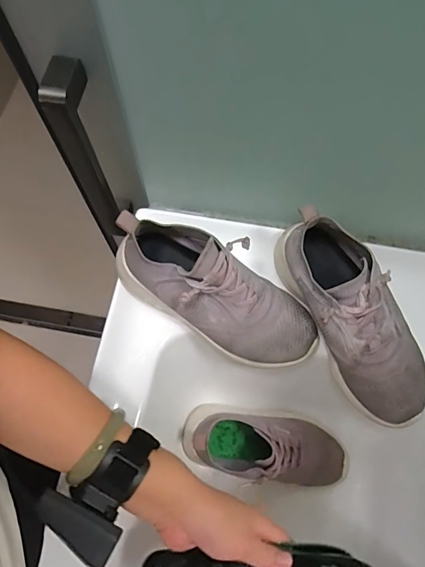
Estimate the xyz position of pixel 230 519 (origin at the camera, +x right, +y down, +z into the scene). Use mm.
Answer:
(15, 193, 320)

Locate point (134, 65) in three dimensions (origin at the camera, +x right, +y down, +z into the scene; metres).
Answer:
(-0.067, -0.187, 0.336)

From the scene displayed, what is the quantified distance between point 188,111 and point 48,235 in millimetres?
1279

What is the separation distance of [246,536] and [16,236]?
1535mm

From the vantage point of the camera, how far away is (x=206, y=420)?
1.553ft

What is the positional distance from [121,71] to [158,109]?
2.39 inches

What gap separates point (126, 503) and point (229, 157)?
370mm

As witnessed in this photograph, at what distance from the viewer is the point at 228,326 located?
15.61 inches

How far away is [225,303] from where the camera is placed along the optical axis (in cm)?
38.4

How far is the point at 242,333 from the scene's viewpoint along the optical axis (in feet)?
1.310

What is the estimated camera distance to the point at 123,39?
0.994 feet

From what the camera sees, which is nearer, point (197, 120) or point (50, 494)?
point (50, 494)

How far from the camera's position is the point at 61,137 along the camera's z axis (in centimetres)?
39.5

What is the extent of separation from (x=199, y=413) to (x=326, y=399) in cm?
16.4

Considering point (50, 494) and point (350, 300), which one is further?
point (350, 300)

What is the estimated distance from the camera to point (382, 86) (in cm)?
42.3

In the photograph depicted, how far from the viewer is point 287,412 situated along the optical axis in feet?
1.672

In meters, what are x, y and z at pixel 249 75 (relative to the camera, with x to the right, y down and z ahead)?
(0.037, -0.208, 0.391)

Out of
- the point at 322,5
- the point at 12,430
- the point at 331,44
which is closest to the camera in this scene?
the point at 12,430

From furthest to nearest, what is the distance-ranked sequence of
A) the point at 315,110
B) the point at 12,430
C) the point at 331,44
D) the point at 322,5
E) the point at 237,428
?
the point at 237,428
the point at 315,110
the point at 331,44
the point at 322,5
the point at 12,430

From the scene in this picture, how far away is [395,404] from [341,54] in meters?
0.351

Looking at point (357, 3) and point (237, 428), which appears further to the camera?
point (237, 428)

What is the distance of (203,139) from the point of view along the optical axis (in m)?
0.439
